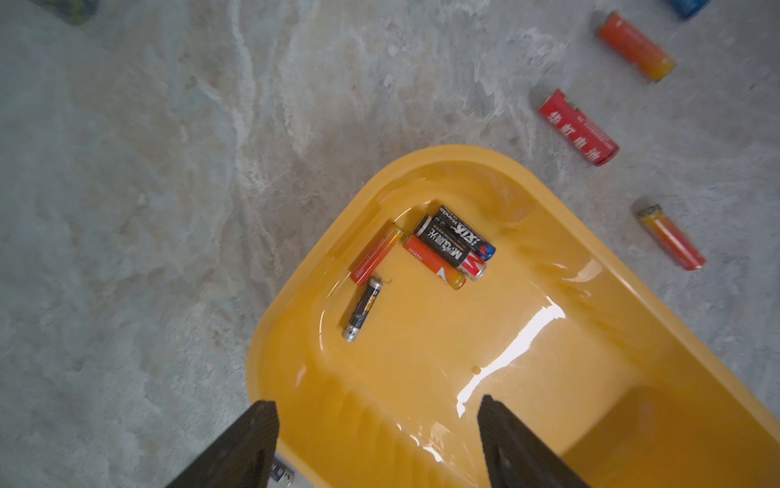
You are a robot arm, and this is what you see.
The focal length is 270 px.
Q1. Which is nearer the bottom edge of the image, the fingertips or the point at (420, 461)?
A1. The point at (420, 461) is closer to the bottom edge than the fingertips.

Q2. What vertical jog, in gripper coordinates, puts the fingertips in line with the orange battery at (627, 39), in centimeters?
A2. It's 11.7cm up.

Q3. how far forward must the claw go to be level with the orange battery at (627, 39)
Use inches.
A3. Roughly 4.4in.

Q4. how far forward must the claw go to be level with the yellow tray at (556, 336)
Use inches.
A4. Roughly 2.8in.

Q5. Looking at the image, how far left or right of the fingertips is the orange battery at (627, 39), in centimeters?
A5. 12.9cm right, more or less.

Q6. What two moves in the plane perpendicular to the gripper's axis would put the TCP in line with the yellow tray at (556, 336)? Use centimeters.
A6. It's 11.2cm right and 3.4cm down.

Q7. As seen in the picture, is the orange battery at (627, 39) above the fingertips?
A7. Yes.

